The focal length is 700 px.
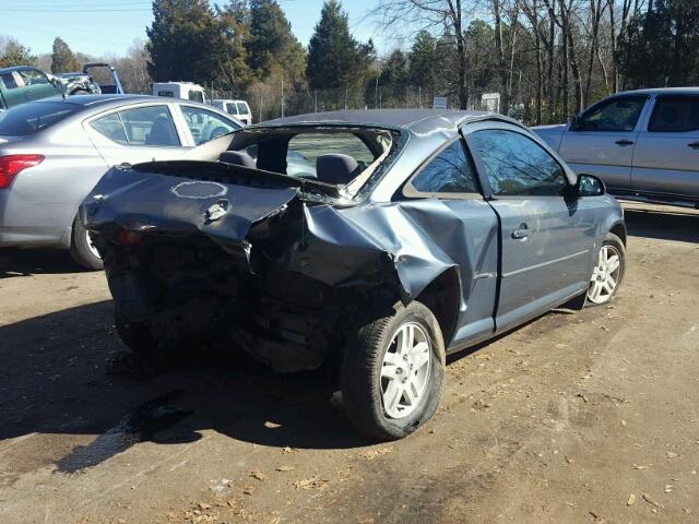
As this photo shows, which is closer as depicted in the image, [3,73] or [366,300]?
[366,300]

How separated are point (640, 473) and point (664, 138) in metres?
7.76

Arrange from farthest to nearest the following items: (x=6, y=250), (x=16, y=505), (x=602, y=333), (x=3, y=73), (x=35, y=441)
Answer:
(x=3, y=73) → (x=6, y=250) → (x=602, y=333) → (x=35, y=441) → (x=16, y=505)

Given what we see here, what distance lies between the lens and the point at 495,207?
13.8ft

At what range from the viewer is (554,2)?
867 inches

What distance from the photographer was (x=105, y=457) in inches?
133

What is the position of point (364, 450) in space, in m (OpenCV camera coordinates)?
(0.07, 0.94, 3.48)

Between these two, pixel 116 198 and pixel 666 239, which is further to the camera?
pixel 666 239

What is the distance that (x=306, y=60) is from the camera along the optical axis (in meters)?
61.6

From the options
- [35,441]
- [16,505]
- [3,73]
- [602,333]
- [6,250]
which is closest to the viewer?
[16,505]

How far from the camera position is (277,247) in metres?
3.31

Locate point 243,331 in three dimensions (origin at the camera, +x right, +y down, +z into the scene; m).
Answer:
(-0.56, 0.37, 3.68)

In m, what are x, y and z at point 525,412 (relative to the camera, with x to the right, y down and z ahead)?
(1.00, 0.85, 3.94)

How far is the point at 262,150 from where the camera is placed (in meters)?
4.82

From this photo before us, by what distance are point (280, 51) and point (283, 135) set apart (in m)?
61.5

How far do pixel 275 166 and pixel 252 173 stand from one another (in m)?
1.46

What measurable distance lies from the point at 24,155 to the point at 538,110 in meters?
20.9

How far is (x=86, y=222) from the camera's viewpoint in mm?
3762

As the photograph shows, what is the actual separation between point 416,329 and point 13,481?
6.69 ft

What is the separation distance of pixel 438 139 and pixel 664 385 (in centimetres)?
210

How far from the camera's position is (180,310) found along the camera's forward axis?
372 centimetres

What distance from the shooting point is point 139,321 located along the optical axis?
375 cm

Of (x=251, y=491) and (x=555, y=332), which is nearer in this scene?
(x=251, y=491)
